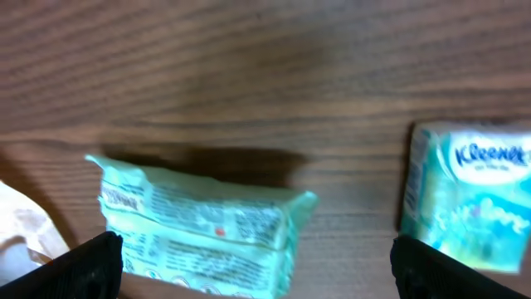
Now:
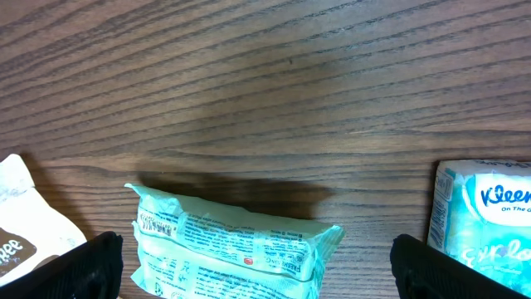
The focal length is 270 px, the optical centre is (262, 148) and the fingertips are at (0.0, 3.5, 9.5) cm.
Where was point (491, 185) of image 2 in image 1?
[466, 144]
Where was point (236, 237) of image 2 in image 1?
[206, 207]
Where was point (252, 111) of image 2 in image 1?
[220, 75]
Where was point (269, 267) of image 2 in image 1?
[241, 237]
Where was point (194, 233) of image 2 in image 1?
[161, 205]
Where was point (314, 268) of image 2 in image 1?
[288, 237]
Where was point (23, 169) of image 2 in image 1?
out of view
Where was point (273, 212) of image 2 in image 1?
[244, 181]
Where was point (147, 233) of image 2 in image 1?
[113, 208]
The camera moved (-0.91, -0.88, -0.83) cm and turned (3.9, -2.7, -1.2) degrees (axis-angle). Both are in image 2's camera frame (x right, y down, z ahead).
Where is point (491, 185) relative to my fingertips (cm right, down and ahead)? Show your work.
In image 1: (466, 144)
Lens distortion: small
With the camera's turn undone = (466, 144) rotated by (-3.9, 2.7, 1.2) degrees = (487, 167)
Shift in y = 167 − 185 = -18 px
Pixels from centre = 167 − 148 = 19 px
Depth = (focal length × move down − pixels from centre × move ahead) / shift = (270 × (-0.88) − 19 × (-0.83)) / (-18) = (-237.6 − (-15.77)) / (-18) = -221.83 / (-18) = 12.3 cm
Right of the camera ≈ 10.6 cm
Down from the camera ≈ 1.7 cm
From the fingertips = (right, down, depth) − fingertips = (10.6, 1.7, 12.3) − (0.0, 3.5, 9.5) = (10.6, -1.8, 2.8) cm
Would the fingertips close on that exact spot? no
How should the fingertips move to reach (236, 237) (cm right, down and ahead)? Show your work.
In image 1: (206, 207)
Lens distortion: small
With the camera's turn undone = (206, 207) rotated by (-3.9, 2.7, 1.2) degrees = (217, 225)
Shift in x = 217 − 236 = -19 px
Pixels from centre = 217 − 262 = -45 px
Depth = (focal length × move right − pixels from centre × move ahead) / shift = (270 × (-0.91) − (-45) × (-0.83)) / (-19) = (-245.7 − 37.35) / (-19) = -283.05 / (-19) = 14.9 cm
Right of the camera = (x − centre x) × depth / focal length = (236 − 262) × 14.9 / 270 = -1.4 cm
Down from the camera = (y − centre y) × depth / focal length = (237 − 148) × 14.9 / 270 = 4.9 cm
From the fingertips = (right, down, depth) − fingertips = (-1.4, 4.9, 14.9) − (0.0, 3.5, 9.5) = (-1.4, 1.4, 5.4) cm
Would the fingertips close on that exact spot? no
